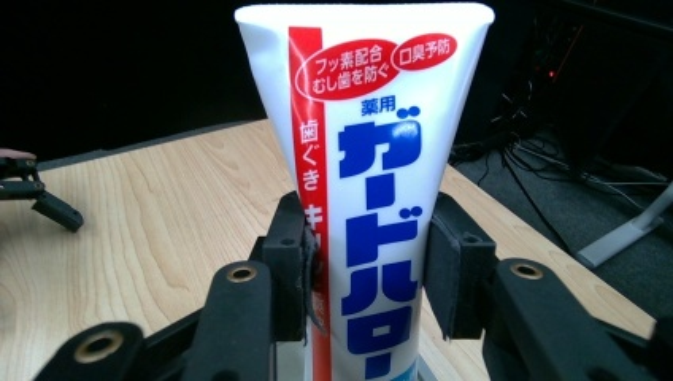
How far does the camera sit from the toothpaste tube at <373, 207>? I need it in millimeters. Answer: 79 millimeters.
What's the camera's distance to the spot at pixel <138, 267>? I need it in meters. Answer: 0.30 meters.
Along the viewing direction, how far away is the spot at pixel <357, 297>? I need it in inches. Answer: 3 inches.
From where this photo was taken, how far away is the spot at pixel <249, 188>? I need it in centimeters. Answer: 39 centimeters.
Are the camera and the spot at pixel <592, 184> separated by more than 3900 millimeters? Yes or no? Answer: No.
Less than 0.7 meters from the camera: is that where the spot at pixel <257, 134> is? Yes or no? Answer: Yes.
